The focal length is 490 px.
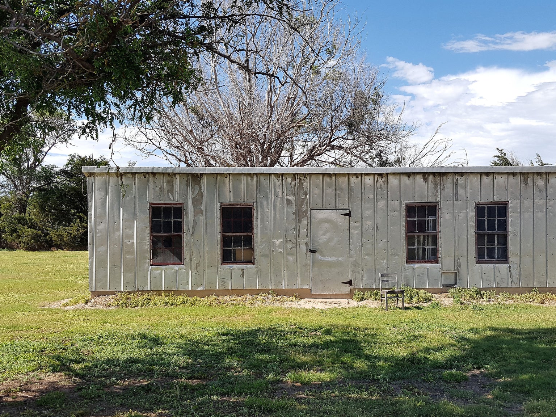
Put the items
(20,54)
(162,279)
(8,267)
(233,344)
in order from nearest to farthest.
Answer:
(20,54)
(233,344)
(162,279)
(8,267)

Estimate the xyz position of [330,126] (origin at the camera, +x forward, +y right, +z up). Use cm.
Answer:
(2271, 242, 377)

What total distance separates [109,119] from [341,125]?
17914 mm

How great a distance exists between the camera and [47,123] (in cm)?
570

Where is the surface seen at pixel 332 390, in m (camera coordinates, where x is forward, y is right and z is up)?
(5.65, 0.62, -2.09)

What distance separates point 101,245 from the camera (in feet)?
37.6

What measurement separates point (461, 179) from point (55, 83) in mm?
10088

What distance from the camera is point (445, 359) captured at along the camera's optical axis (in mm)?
6934

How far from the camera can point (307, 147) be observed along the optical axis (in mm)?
22844

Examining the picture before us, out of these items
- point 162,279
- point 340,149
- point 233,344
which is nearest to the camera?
point 233,344

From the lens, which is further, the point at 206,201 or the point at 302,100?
the point at 302,100

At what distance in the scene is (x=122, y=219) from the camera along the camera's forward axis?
11510mm

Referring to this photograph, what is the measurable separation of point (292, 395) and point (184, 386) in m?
1.28

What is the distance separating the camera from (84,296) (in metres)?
11.6

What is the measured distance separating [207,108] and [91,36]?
53.8ft

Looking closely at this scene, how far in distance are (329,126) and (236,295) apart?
12779 millimetres

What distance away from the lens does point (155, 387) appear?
18.5ft

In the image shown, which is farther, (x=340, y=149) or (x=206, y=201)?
(x=340, y=149)

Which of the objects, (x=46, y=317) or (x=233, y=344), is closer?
(x=233, y=344)

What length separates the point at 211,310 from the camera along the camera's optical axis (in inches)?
418

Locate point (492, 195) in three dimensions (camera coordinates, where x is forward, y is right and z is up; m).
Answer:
(12.45, 5.31, 0.32)

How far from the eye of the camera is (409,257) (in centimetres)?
1234

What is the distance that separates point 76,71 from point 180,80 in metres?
1.18
